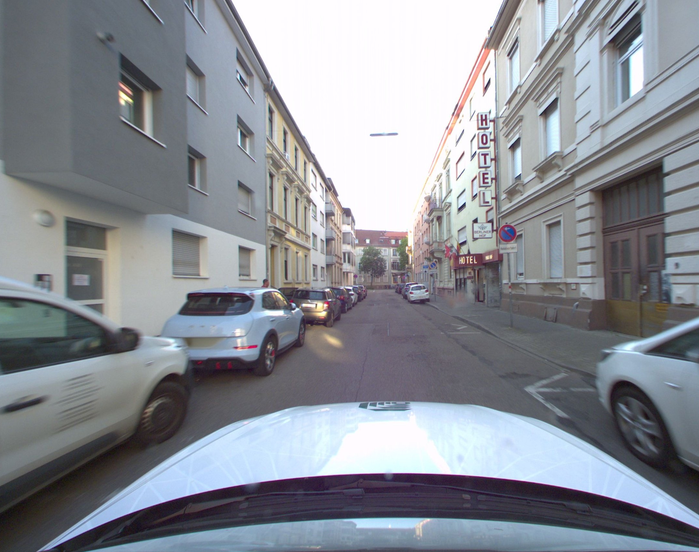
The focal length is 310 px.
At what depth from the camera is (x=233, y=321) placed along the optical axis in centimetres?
533

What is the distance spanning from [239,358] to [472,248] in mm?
18544

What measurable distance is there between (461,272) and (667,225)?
18104mm

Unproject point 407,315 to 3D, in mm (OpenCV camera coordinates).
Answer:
(2920, 1955, 15300)

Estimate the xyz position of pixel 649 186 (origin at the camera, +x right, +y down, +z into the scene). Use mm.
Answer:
(6961, -2059, 6658)

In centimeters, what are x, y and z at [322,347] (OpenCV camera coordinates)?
(-64, 179, 803)

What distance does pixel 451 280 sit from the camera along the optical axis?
2722 cm

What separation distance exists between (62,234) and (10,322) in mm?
5201

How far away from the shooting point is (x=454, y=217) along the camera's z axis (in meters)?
25.2

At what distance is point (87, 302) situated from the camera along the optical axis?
8.95 ft

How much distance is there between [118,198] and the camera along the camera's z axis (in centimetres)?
692

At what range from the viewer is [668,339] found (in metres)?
2.26

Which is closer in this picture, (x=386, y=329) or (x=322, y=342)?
(x=322, y=342)

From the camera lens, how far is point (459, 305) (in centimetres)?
1900

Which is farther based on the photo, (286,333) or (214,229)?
(214,229)

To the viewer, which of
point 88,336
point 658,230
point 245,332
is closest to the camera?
point 88,336

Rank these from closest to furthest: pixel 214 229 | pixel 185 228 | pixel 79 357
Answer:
pixel 79 357
pixel 185 228
pixel 214 229

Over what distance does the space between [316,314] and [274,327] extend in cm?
598

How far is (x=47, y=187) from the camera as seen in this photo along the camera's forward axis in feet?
19.8

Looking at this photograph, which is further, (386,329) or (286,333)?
(386,329)

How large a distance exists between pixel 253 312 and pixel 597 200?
9.39m

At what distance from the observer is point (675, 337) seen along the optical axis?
2121 mm

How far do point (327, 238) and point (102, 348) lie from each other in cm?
3167
